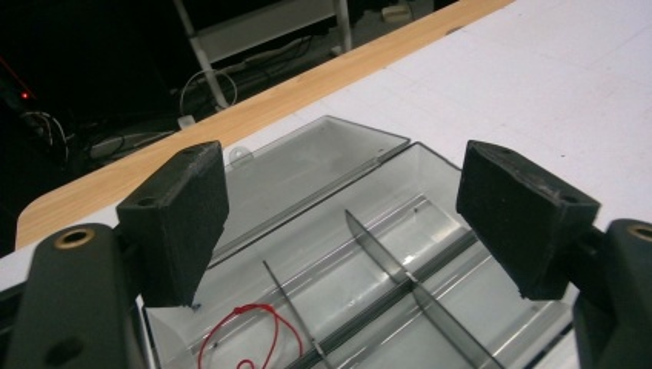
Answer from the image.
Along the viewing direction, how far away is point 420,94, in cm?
approx. 33 centimeters
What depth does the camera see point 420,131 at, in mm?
approx. 289 millimeters
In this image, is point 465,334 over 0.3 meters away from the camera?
no
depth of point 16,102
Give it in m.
approx. 1.37 meters
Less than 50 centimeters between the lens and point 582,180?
yes
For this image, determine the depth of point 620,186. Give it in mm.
approx. 219 millimeters
